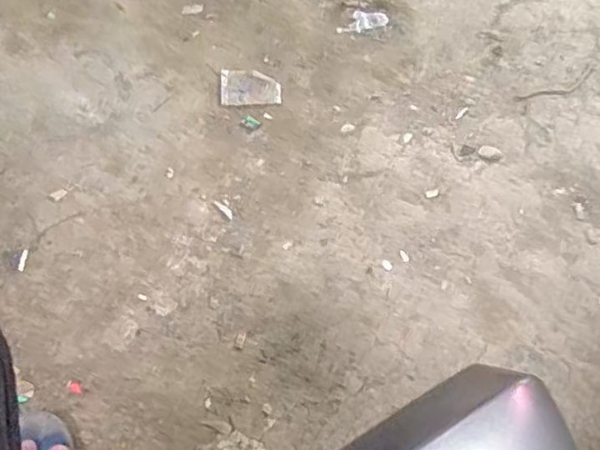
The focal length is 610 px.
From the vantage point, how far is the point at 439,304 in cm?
81.3

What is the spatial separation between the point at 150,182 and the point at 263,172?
0.552 ft

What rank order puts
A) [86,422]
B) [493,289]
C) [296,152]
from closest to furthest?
[86,422], [493,289], [296,152]

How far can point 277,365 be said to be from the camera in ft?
2.555

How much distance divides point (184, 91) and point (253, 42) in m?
0.155

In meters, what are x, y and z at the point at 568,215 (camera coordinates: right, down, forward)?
(0.392, -0.014, 0.899)

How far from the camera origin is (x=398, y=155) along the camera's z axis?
945 mm

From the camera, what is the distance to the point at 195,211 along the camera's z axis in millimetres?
889

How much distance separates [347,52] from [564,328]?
1.825 feet

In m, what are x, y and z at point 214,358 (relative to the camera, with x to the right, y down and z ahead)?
(-0.109, 0.170, 0.780)

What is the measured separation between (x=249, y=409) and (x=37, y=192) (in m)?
0.439

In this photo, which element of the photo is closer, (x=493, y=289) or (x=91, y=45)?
(x=493, y=289)

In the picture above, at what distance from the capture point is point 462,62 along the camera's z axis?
1.044 meters

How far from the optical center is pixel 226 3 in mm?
1080

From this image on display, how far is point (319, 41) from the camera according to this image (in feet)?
3.450

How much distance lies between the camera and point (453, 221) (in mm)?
882

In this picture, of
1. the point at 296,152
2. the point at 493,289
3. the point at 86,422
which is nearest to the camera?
the point at 86,422

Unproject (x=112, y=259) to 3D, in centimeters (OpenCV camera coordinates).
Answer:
(-25.7, 4.7, 84.3)

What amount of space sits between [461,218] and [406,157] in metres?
0.131

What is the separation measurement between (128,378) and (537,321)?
53.1 cm

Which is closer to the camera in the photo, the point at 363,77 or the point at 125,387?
the point at 125,387

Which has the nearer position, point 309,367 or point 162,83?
point 309,367

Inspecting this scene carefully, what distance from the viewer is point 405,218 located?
0.886 m
